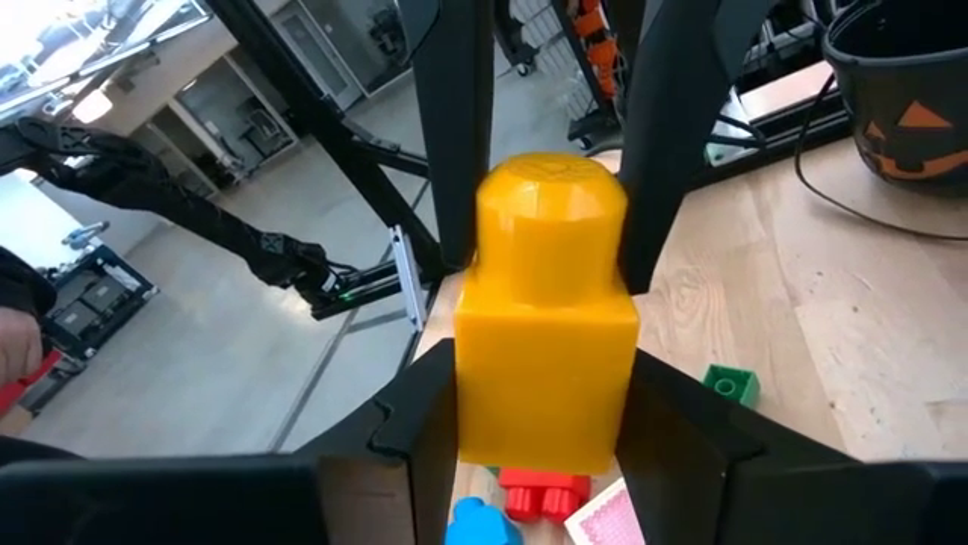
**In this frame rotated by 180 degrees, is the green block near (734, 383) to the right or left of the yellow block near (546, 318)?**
Left

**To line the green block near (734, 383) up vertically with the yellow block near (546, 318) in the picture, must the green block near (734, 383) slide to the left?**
Yes

